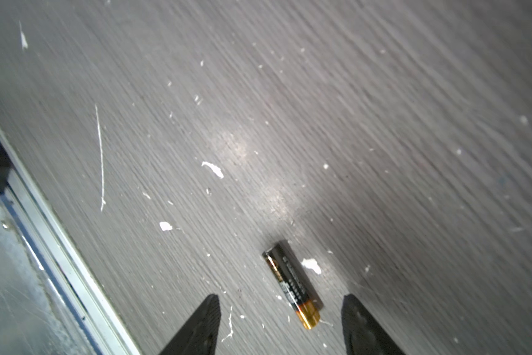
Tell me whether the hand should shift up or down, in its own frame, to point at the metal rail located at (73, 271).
down
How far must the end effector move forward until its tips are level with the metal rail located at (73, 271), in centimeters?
9.0cm
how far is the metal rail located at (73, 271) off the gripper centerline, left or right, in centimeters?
left: 20.9cm
